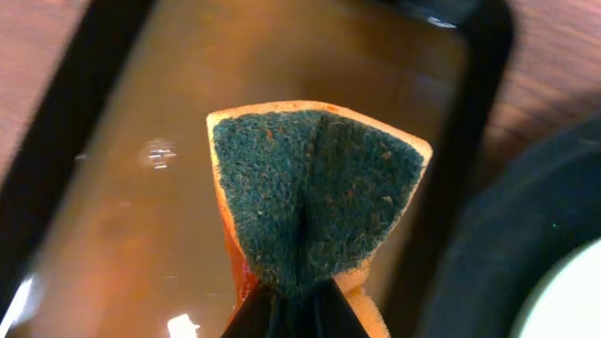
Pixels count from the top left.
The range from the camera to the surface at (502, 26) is 0.175 metres.
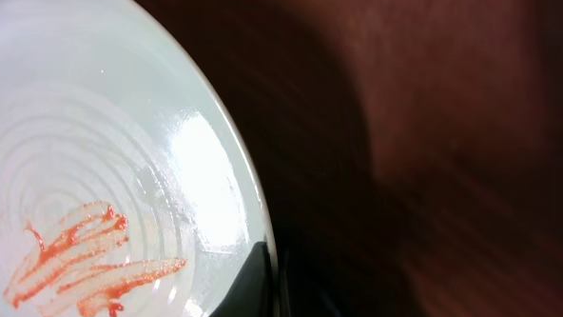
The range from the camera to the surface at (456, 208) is 0.108 metres.
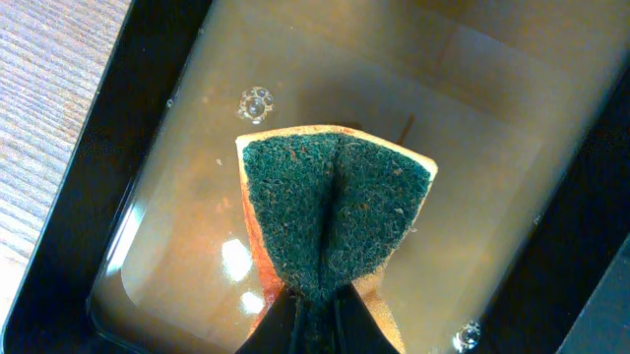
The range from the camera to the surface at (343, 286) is 0.083 metres.
